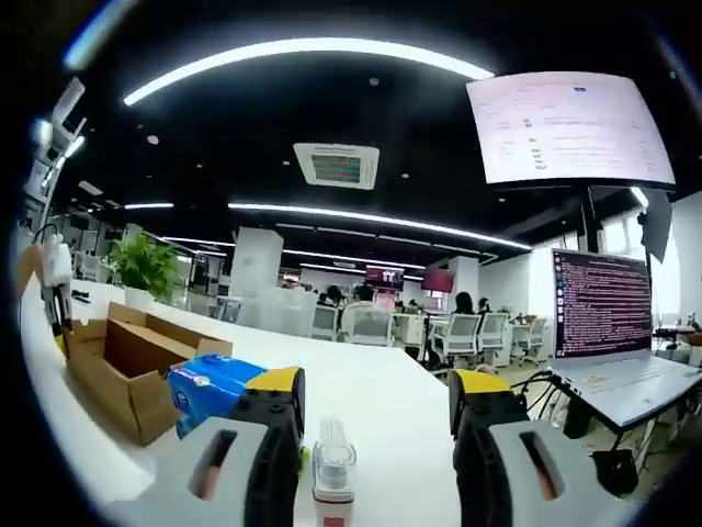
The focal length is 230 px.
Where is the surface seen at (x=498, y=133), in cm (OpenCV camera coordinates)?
(33.6, -34.9, 45.9)

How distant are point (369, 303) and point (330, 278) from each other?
8.217 feet

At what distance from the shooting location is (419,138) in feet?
7.201

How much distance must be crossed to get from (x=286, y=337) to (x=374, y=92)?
204.5 centimetres

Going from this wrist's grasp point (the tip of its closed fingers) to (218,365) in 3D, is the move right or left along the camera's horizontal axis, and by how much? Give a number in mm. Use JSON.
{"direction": "left", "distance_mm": 185}

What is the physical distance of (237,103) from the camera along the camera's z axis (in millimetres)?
1628

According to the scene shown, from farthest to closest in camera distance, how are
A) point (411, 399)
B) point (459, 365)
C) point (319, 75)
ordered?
1. point (459, 365)
2. point (319, 75)
3. point (411, 399)

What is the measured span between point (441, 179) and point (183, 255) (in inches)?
239.36

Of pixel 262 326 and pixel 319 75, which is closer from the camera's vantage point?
pixel 262 326

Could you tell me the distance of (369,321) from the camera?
2.511 metres

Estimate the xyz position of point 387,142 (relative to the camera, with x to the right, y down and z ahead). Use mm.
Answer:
(202, -1394, 2306)

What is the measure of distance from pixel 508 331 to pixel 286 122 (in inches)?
173.96

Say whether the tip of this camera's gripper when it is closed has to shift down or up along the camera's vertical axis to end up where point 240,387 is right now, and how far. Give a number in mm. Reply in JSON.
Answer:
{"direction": "down", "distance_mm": 62}

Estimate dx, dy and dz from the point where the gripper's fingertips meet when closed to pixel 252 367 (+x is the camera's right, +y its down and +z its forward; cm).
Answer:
(-15.1, 6.4, 10.5)

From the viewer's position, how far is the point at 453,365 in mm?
3045

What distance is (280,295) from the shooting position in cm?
125.7

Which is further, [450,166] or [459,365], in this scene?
[459,365]

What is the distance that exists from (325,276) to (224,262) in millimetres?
2725

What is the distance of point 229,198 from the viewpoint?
3.642 metres

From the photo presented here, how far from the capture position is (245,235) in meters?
5.175

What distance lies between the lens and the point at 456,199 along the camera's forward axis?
10.956 ft

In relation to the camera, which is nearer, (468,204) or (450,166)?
(450,166)

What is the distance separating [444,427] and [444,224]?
14.185 feet

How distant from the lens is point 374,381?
0.604m

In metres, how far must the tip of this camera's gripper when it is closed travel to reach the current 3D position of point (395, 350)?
1.015

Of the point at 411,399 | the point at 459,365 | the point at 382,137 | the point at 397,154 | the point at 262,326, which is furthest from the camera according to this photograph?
the point at 459,365

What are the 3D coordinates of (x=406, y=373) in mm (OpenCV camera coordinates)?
(121, 349, 695)
